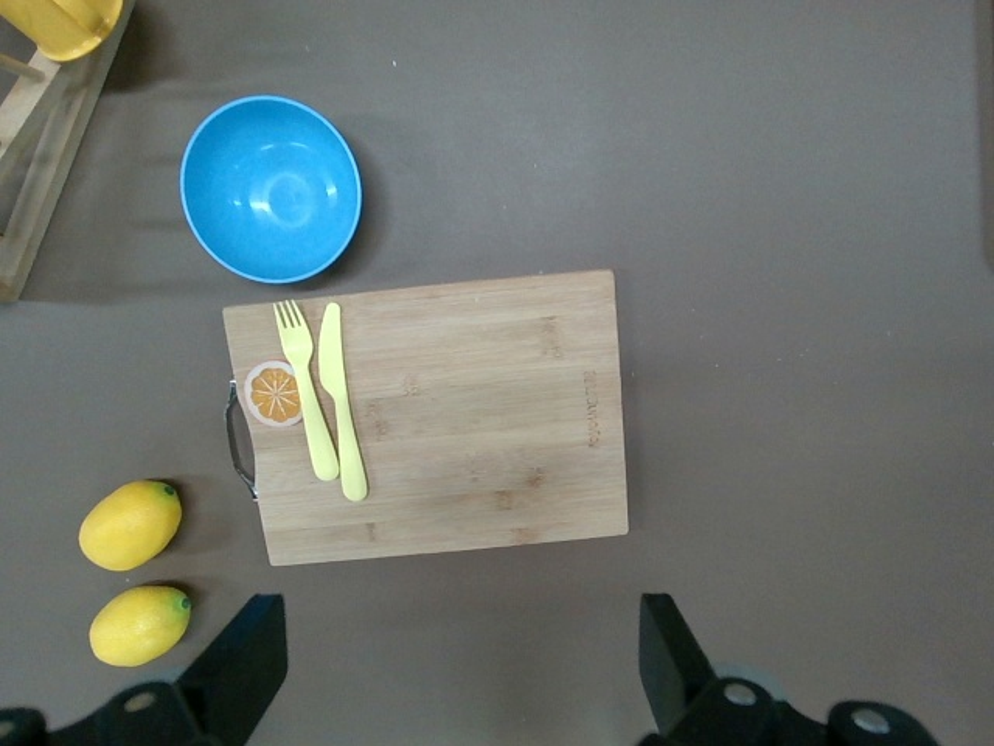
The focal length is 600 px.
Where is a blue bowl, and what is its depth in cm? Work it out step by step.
Location: (271, 190)
Edge pixels: (271, 97), (271, 282)
Size in the image = 282 − 97 = 185 px
Physical size ≈ 13.5 cm
Distance from the camera = focal length × physical size ÷ size in the image = 600 × 13.5 ÷ 185 = 43.8 cm
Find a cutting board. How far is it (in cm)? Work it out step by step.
Location: (485, 381)
Edge pixels: (250, 434), (620, 402)
Size in the image = √((620 − 250)² + (434 − 402)²) = 371 px
Physical size ≈ 32.3 cm
Distance from the camera = focal length × physical size ÷ size in the image = 600 × 32.3 ÷ 371 = 52.2 cm
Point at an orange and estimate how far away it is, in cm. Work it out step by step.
Location: (271, 384)
Edge pixels: (266, 361), (275, 424)
Size in the image = √((275 − 266)² + (424 − 361)²) = 64 px
Physical size ≈ 5.5 cm
Distance from the camera = focal length × physical size ÷ size in the image = 600 × 5.5 ÷ 64 = 51.6 cm
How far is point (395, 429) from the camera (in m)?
0.524
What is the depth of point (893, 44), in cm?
48.1
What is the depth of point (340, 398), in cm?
51.5
